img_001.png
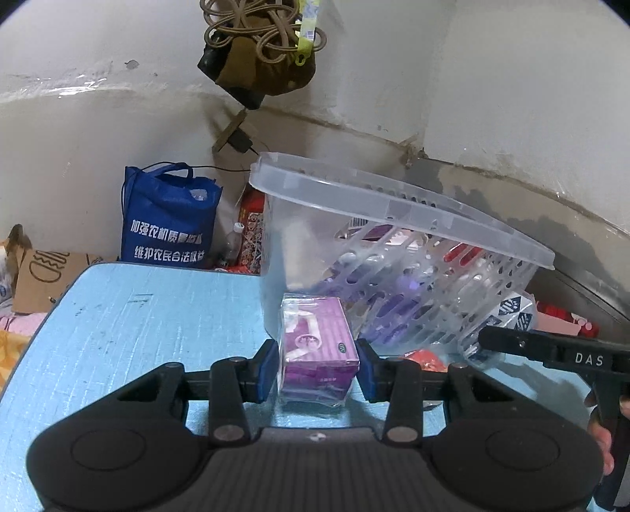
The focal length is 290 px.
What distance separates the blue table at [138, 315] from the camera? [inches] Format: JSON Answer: {"answer_in": 8.2}
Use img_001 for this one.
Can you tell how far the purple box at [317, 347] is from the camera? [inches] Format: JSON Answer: {"answer_in": 5.5}
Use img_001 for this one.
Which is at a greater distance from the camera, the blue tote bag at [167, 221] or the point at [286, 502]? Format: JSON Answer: {"answer": "blue tote bag at [167, 221]"}
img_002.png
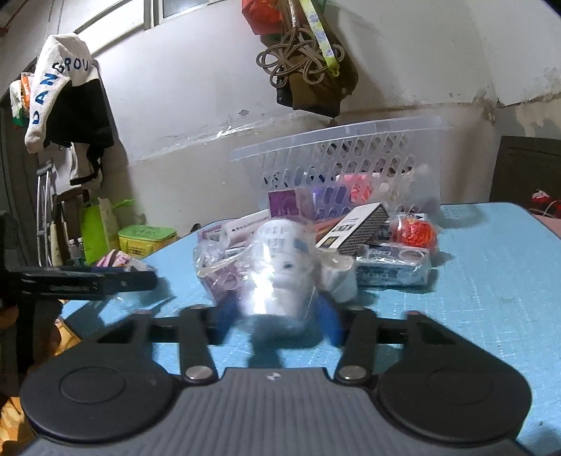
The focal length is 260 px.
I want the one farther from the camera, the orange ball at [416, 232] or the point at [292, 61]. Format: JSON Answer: {"answer": "point at [292, 61]"}
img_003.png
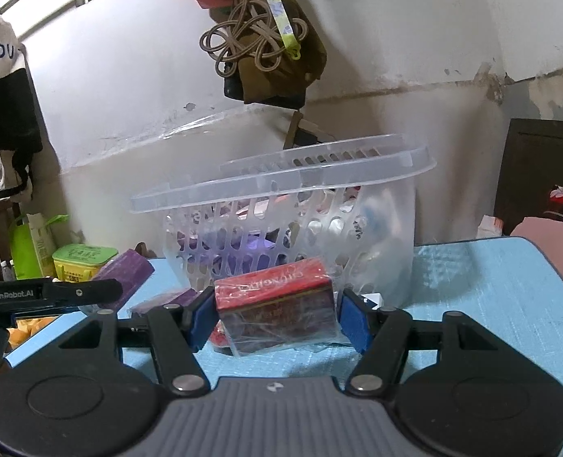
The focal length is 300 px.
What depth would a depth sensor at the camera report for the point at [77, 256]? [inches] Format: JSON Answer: {"answer_in": 38.7}
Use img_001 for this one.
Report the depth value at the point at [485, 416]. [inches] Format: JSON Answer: {"answer_in": 2.4}
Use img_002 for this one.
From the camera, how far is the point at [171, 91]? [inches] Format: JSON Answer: {"answer_in": 38.9}
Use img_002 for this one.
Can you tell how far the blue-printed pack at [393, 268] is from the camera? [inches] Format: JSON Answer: {"answer_in": 6.9}
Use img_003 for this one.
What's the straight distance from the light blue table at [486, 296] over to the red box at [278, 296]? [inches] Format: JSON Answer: {"answer_in": 7.6}
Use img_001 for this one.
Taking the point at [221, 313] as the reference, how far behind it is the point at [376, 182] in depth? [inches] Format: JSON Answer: {"answer_in": 3.7}
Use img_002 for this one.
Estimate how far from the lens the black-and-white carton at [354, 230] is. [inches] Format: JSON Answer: {"answer_in": 7.3}
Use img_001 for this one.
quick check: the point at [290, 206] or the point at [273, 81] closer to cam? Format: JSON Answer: {"answer": "point at [290, 206]"}
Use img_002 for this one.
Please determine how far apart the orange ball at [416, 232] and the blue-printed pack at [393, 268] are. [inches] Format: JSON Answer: {"answer_in": 1.6}
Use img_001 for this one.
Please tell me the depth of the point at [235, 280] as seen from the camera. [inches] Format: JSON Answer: {"answer_in": 11.8}
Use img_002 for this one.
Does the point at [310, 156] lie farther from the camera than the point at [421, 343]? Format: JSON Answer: {"answer": true}
